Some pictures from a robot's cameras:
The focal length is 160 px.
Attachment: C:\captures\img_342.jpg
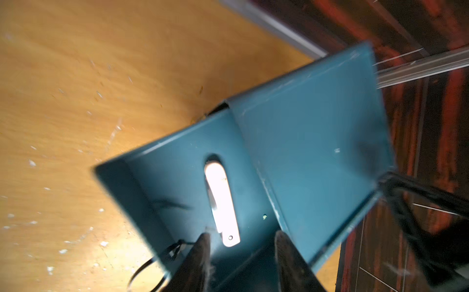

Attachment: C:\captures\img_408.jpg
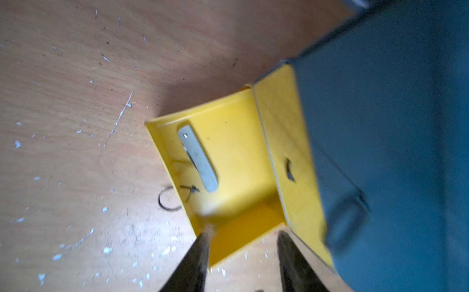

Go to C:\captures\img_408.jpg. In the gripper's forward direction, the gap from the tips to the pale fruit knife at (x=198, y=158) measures 15 centimetres.
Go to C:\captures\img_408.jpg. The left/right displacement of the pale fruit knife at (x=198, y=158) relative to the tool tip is 6 centimetres left.
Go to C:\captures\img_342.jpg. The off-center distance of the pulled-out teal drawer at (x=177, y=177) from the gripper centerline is 7 centimetres left.
